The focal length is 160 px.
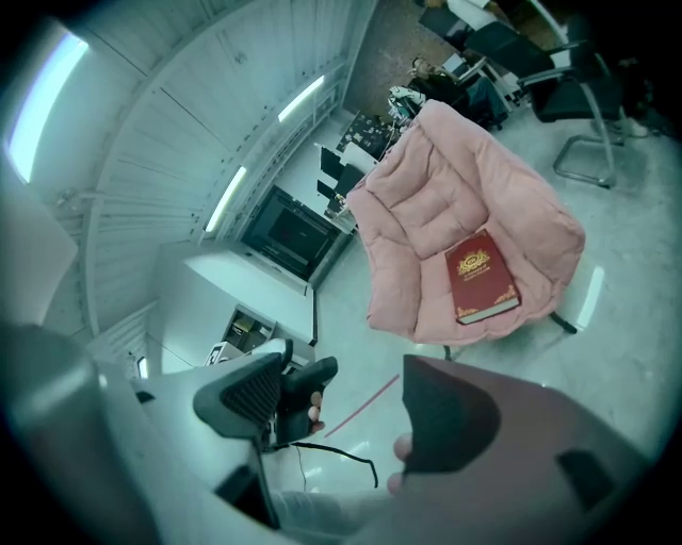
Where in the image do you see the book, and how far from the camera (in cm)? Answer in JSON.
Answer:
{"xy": [482, 277], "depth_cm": 33.7}

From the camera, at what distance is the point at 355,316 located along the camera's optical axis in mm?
1821

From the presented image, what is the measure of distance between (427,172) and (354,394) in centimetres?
145.5

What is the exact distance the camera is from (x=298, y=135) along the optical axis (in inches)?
124.17

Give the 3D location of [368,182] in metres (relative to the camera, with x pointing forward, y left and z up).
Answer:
(0.688, -0.126, 0.437)

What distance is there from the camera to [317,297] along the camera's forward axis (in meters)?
3.698

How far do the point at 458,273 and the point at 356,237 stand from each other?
3.545 metres

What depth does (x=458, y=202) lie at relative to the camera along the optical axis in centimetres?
48.0

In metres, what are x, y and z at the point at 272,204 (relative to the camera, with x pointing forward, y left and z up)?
(3.769, 1.787, 1.824)

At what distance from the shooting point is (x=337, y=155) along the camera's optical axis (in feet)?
3.765

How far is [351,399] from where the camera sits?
1.059 metres

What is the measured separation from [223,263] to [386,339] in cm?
270.5

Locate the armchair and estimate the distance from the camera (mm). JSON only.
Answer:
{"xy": [459, 201], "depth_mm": 476}

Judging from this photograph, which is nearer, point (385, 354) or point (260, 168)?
point (385, 354)

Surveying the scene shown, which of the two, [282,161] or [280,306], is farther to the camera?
[282,161]

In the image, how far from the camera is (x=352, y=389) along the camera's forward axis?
44.46 inches

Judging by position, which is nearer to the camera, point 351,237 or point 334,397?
point 334,397

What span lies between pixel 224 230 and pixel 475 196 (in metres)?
3.864

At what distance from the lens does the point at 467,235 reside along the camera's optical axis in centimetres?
50.3
